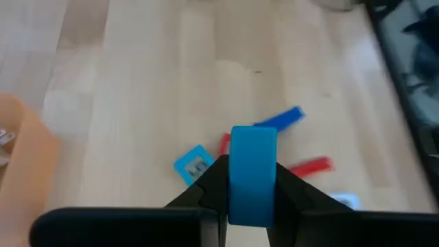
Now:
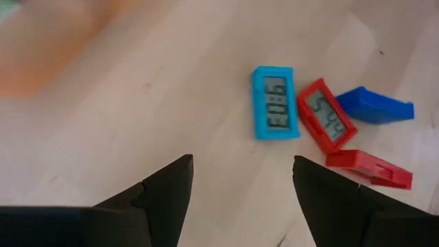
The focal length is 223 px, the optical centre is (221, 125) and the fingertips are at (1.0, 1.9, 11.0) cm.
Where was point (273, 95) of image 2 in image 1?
[199, 173]
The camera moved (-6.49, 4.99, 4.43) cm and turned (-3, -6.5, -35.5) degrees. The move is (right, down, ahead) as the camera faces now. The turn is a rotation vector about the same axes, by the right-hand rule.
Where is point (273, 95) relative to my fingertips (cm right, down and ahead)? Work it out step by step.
Match in image 1: (199, 173)
Lens distortion: small
Corrected for the turn = (199, 173) rotated by (3, 6.5, 35.5) degrees = (203, 147)
Shift in x = 203 - 273 = -70 px
Pixels from centre = 203 - 221 = -18 px
Depth = (focal length * move right - pixels from centre * move ahead) / shift = (223 * (-6.49) - (-18) * 4.43) / (-70) = (-1447.27 - (-79.74)) / (-70) = -1367.53 / (-70) = 19.5 cm
Right of the camera = (x - centre x) * depth / focal length = (273 - 221) * 19.5 / 223 = 4.5 cm
Down from the camera = (y - centre y) * depth / focal length = (95 - 125) * 19.5 / 223 = -2.6 cm
Offset = (right, down, depth) - fingertips = (4.5, -2.6, 19.5) - (1.0, 1.9, 11.0) = (3.5, -4.5, 8.5) cm
Between the fingers? no
